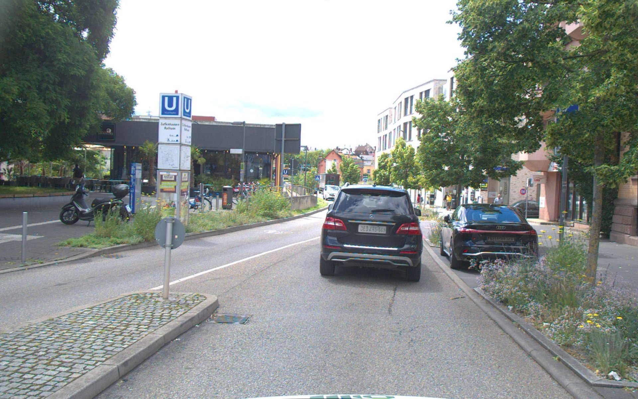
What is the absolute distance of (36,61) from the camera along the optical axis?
58.0 ft

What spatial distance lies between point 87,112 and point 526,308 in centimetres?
2010

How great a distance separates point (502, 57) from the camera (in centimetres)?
691

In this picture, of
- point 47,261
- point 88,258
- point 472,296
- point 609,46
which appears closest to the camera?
point 609,46

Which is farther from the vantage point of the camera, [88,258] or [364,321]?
[88,258]

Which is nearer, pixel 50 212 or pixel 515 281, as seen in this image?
pixel 515 281

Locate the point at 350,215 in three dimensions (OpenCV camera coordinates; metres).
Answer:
(0.46, 0.32, 9.32)

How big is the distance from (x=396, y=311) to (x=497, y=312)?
139cm

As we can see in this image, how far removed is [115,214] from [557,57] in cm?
1063

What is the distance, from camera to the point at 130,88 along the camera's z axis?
29.7 m

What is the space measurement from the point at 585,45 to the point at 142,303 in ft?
22.3

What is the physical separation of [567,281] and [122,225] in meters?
11.4

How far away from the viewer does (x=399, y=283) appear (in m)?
9.61

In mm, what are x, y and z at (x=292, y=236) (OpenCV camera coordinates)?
(-1083, 1333, 18527)

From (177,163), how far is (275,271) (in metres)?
7.35

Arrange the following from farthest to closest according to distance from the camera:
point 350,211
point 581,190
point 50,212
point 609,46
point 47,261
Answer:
1. point 581,190
2. point 50,212
3. point 47,261
4. point 350,211
5. point 609,46

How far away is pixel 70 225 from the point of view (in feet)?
52.6

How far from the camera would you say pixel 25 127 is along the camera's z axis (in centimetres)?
1728

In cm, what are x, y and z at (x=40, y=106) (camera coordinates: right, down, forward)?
(-926, -279, 1747)

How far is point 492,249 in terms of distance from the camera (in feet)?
37.1

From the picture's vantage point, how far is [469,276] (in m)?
10.6

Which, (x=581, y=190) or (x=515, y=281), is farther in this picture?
(x=581, y=190)

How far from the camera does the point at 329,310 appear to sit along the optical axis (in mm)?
7206
